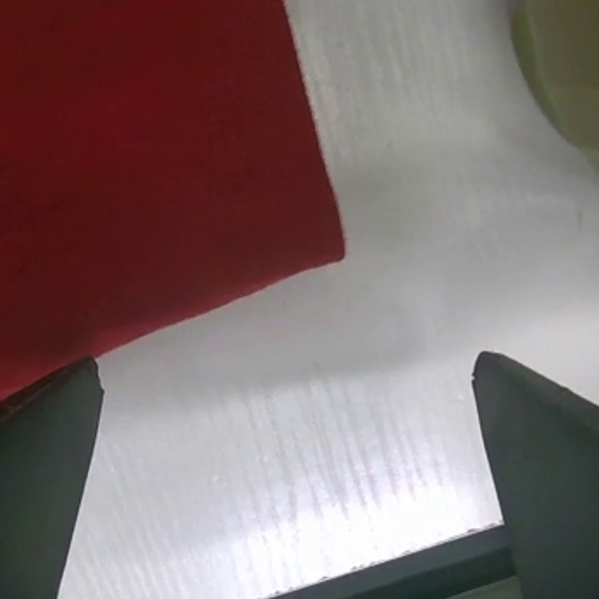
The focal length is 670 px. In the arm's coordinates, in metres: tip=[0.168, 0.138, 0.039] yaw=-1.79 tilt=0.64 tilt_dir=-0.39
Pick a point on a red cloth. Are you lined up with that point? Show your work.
Red cloth: pixel (28, 145)
Where the gripper would land if it went straight down: (277, 336)
Gap right in the image ≈ -0.060 m
Gap up in the image ≈ 0.052 m
Image right, in the arm's axes = (cos(yaw), sin(yaw)) = (cos(-1.79), sin(-1.79)) = (-0.217, -0.976)
Image up, in the arm's axes = (-sin(yaw), cos(yaw)) = (0.976, -0.217)
Move = gap right × image right + gap up × image up = -0.060 × (-0.217, -0.976) + 0.052 × (0.976, -0.217) = (0.064, 0.047) m
Target = tip + move = (0.168, 0.138) + (0.064, 0.047) = (0.232, 0.185) m
Length of the move = √(0.064² + 0.047²) = 0.079 m
Lined up (within 0.02 m)? 0.079 ≥ 0.02, so no
